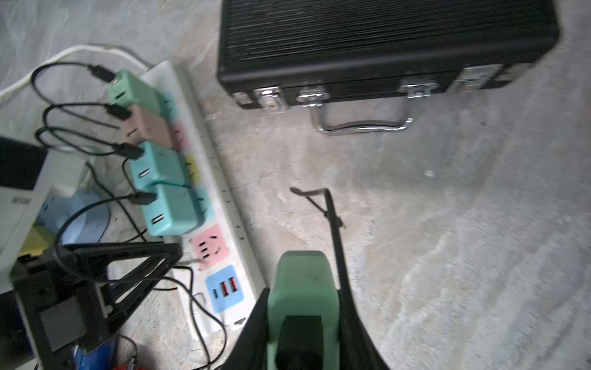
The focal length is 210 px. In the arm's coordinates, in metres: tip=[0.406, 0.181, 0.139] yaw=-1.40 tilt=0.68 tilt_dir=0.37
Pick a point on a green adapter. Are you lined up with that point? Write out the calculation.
Green adapter: at (302, 275)
Spot straight below the gripper: (302, 301)
Error right in the image ≈ 0.002 m
Error up in the image ≈ 0.014 m
Image right, in the arm's axes = (cos(yaw), sin(yaw)) = (cos(-1.40), sin(-1.40)) = (0.170, -0.985)
Image up, in the arm's axes = (-sin(yaw), cos(yaw)) = (0.985, 0.170)
Move = error right × image right + error up × image up = 0.002 × (0.170, -0.985) + 0.014 × (0.985, 0.170) = (0.014, 0.000) m
New position = tip + move = (0.406, 0.181) + (0.014, 0.000) = (0.420, 0.181) m
Distance to move = √(0.014² + 0.000²) = 0.014 m
Lined up (within 0.02 m)? 0.014 < 0.02, so yes
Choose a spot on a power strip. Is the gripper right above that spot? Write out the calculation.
Power strip: at (209, 154)
Spot straight below the gripper: (302, 301)
Error right in the image ≈ -0.127 m
Error up in the image ≈ 0.109 m
Image right, in the arm's axes = (cos(yaw), sin(yaw)) = (cos(-1.40), sin(-1.40)) = (0.170, -0.985)
Image up, in the arm's axes = (-sin(yaw), cos(yaw)) = (0.985, 0.170)
Move = error right × image right + error up × image up = -0.127 × (0.170, -0.985) + 0.109 × (0.985, 0.170) = (0.086, 0.144) m
New position = tip + move = (0.406, 0.181) + (0.086, 0.144) = (0.492, 0.325) m
Distance to move = √(0.086² + 0.144²) = 0.168 m
Lined up (within 0.02 m)? 0.168 ≥ 0.02, so no
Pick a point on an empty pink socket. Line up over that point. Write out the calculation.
Empty pink socket: at (209, 245)
Spot straight below the gripper: (302, 301)
Error right in the image ≈ -0.113 m
Error up in the image ≈ 0.013 m
Image right, in the arm's axes = (cos(yaw), sin(yaw)) = (cos(-1.40), sin(-1.40)) = (0.170, -0.985)
Image up, in the arm's axes = (-sin(yaw), cos(yaw)) = (0.985, 0.170)
Move = error right × image right + error up × image up = -0.113 × (0.170, -0.985) + 0.013 × (0.985, 0.170) = (-0.006, 0.114) m
New position = tip + move = (0.406, 0.181) + (-0.006, 0.114) = (0.400, 0.295) m
Distance to move = √((-0.006)² + 0.114²) = 0.114 m
Already lined up (within 0.02 m)? 0.114 ≥ 0.02, so no
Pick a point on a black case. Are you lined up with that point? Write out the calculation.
Black case: at (383, 41)
Spot straight below the gripper: (302, 301)
Error right in the image ≈ 0.063 m
Error up in the image ≈ 0.184 m
Image right, in the arm's axes = (cos(yaw), sin(yaw)) = (cos(-1.40), sin(-1.40)) = (0.170, -0.985)
Image up, in the arm's axes = (-sin(yaw), cos(yaw)) = (0.985, 0.170)
Move = error right × image right + error up × image up = 0.063 × (0.170, -0.985) + 0.184 × (0.985, 0.170) = (0.192, -0.031) m
New position = tip + move = (0.406, 0.181) + (0.192, -0.031) = (0.598, 0.150) m
Distance to move = √(0.192² + (-0.031)²) = 0.194 m
Lined up (within 0.02 m)? 0.194 ≥ 0.02, so no
